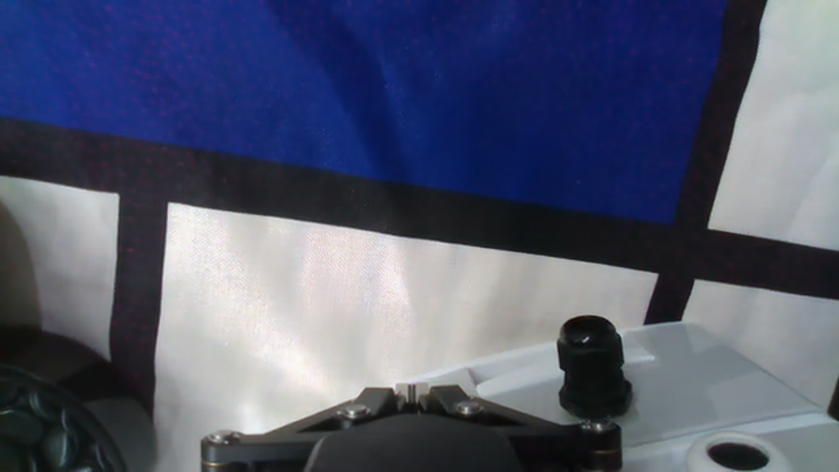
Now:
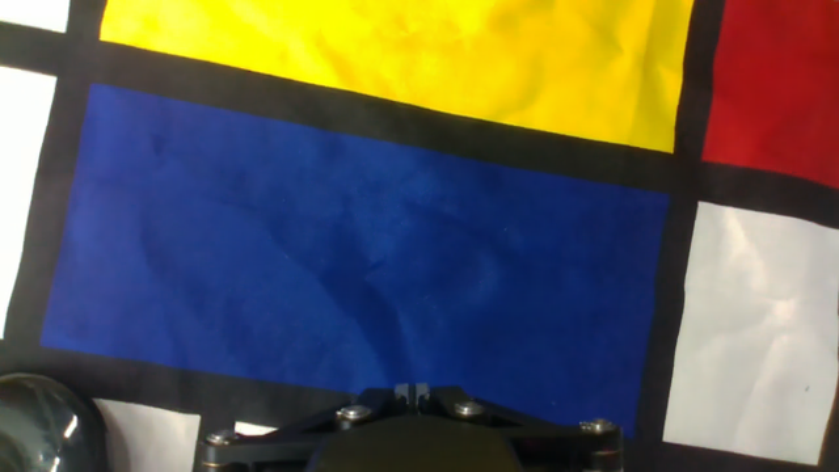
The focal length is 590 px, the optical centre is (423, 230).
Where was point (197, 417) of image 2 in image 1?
[113, 199]
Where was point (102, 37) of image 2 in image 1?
out of view
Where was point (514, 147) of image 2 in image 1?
out of view
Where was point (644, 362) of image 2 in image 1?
[697, 132]
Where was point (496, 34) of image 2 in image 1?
out of view
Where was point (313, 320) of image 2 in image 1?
[263, 69]
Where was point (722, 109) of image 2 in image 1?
out of view
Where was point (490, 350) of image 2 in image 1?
[504, 115]
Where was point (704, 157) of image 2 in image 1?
out of view
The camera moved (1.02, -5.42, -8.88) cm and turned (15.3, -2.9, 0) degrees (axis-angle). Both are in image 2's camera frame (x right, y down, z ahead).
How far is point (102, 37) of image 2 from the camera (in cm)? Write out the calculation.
Match in image 1: out of view, so can't triangulate
Depth: about 35.7 cm
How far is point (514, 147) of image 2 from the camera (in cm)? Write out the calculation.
Match in image 1: out of view, so can't triangulate
Depth: about 37.7 cm
